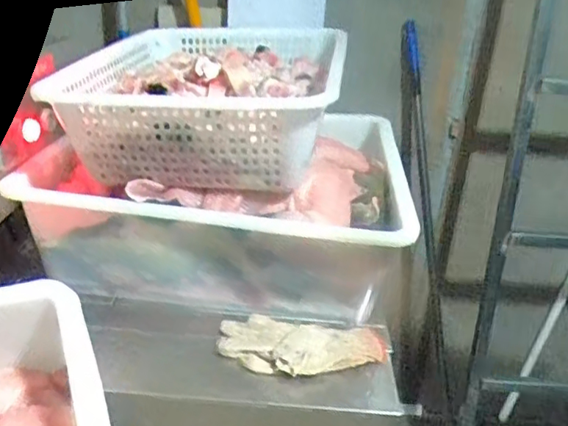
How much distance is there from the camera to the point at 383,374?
0.659 m

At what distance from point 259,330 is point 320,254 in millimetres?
124

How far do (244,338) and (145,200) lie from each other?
20.1cm

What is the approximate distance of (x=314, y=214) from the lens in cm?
67.1

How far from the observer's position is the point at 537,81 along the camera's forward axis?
1181 mm

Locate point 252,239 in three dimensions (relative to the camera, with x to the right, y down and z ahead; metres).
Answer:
(-0.036, 0.031, 0.662)

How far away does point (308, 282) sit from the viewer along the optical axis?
27.82 inches

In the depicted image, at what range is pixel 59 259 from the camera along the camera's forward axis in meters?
0.721

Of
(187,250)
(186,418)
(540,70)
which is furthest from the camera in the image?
(540,70)

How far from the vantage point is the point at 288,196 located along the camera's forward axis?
70.0cm

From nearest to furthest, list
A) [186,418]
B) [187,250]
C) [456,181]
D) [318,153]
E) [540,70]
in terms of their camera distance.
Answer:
1. [186,418]
2. [187,250]
3. [318,153]
4. [540,70]
5. [456,181]

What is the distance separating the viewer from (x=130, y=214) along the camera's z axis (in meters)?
0.661

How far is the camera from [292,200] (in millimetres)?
703

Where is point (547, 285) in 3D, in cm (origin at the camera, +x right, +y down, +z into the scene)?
(78.3, 21.5, 171.8)

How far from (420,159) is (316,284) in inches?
34.67

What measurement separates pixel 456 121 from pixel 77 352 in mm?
1377

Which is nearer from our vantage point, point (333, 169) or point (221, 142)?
point (221, 142)

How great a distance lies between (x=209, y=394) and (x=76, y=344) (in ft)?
0.581

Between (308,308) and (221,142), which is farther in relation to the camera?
(308,308)

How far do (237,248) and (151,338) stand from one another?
0.150m

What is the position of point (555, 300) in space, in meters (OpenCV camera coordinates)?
(0.835, 0.268, 1.783)

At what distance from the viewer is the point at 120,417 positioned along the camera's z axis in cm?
61.0

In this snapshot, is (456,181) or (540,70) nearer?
(540,70)
